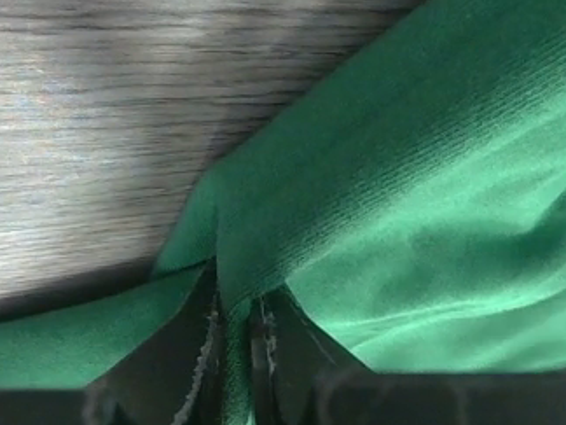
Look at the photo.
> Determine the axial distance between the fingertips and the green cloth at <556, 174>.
About 1.7cm
